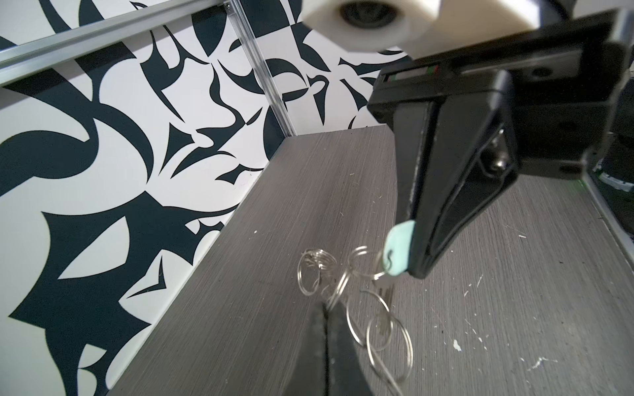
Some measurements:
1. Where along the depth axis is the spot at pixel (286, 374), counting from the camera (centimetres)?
30.7 centimetres
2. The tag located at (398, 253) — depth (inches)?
4.1 inches
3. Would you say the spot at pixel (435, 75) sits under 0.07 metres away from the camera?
no
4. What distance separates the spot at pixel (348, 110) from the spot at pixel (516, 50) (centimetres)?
68.2 centimetres
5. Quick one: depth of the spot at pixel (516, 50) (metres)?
0.091 metres
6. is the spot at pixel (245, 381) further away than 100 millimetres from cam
yes
